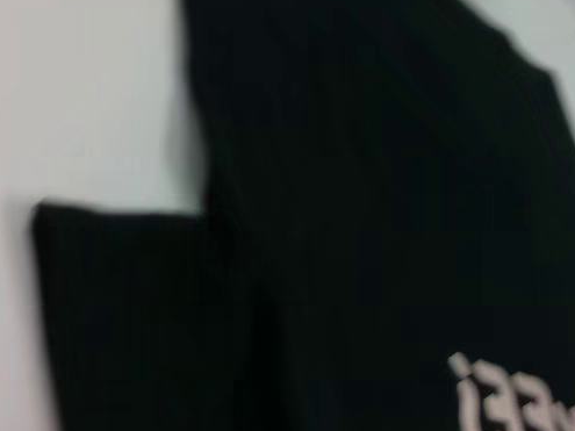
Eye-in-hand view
(1) From the camera's point of view, is the shirt near 376,225 more than 0.8 m away?
Solution: No
(2) Which is nearest the camera out of the surface at 112,424 and the surface at 462,43?
Solution: surface at 112,424
(3) What is the depth value of the surface at 70,94 in metres? Leave out the unit.
Solution: 0.295
(4) Figure out whether the surface at 8,395 or the surface at 196,88 is nearer the camera.
Solution: surface at 8,395
(5) How far from the camera would you say the surface at 196,178 is in metres? Leave out the unit.
Solution: 0.320
(6) distance from camera to the surface at 520,291 in metres? Leave out the unit.
Solution: 0.486
